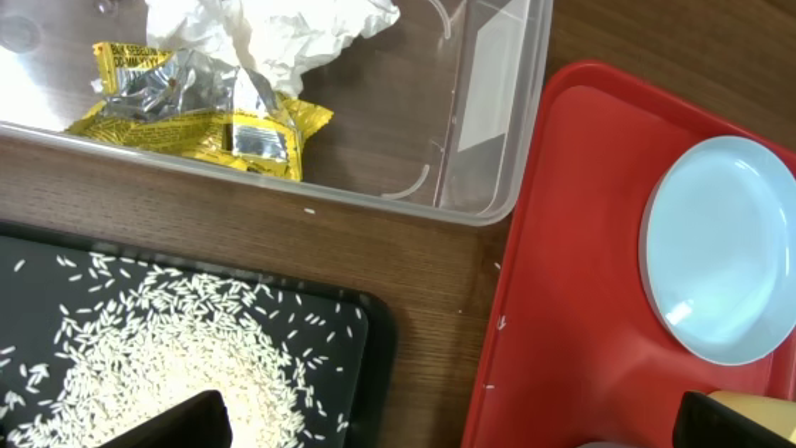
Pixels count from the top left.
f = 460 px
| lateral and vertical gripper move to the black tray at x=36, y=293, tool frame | 216 millimeters to the left, 51 millimeters down |
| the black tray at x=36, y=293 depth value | 235 millimeters |
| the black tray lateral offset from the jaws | 216 millimeters to the left |
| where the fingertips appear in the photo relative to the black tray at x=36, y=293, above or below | below |
